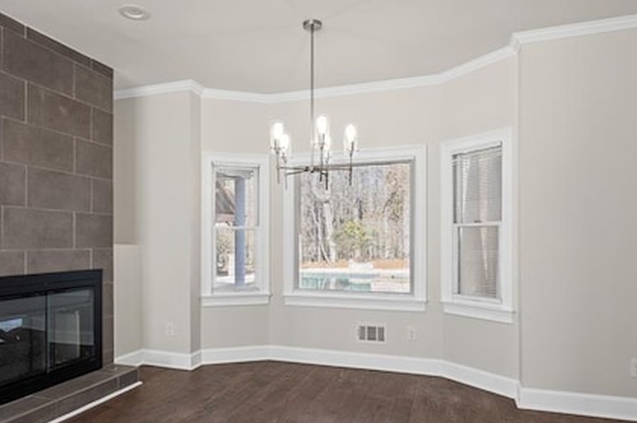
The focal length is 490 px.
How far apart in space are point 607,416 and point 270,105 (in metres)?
4.12

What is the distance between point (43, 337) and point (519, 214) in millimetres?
3840

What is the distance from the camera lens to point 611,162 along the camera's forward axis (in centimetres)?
370

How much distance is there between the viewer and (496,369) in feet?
13.8

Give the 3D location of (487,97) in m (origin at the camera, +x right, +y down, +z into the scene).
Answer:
(1.45, -0.98, 4.40)

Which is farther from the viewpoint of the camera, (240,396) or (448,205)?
(448,205)

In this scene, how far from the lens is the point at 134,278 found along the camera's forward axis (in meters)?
4.90

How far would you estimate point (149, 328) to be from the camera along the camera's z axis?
494 centimetres

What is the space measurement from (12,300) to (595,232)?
426 cm

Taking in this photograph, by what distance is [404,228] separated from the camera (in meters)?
5.01

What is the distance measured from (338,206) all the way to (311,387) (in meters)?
1.89

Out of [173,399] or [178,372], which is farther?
[178,372]

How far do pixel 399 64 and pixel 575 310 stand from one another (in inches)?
99.2

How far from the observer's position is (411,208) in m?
4.96

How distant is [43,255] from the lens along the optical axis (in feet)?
11.8

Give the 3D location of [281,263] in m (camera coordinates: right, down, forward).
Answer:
(-0.41, 0.57, 5.23)

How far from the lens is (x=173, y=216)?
494cm

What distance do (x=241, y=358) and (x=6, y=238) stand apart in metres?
2.64

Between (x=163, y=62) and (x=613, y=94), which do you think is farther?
(x=163, y=62)

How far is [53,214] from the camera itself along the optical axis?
3721 mm

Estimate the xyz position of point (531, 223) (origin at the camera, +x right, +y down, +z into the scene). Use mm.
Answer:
(1639, 104, 3880)
